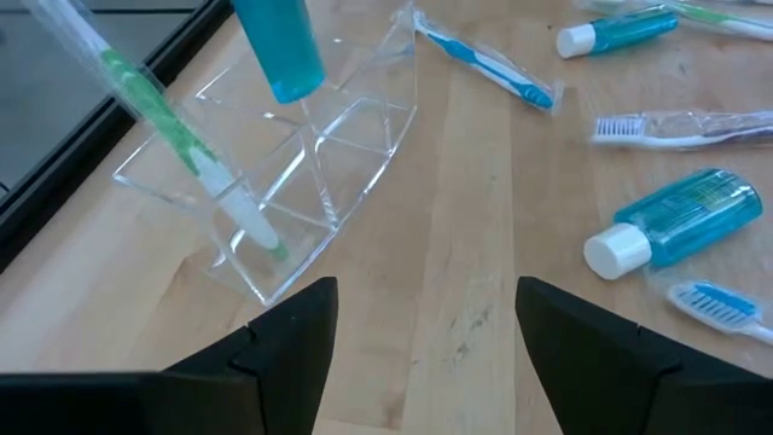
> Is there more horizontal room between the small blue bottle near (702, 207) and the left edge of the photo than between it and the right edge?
yes
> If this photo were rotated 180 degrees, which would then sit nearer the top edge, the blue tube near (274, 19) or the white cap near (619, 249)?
the white cap
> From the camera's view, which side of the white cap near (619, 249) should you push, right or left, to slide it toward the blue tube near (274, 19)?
right
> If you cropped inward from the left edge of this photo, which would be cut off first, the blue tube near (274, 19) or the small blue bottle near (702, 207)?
the blue tube
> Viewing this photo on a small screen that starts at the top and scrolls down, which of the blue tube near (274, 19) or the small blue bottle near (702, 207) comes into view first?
the blue tube
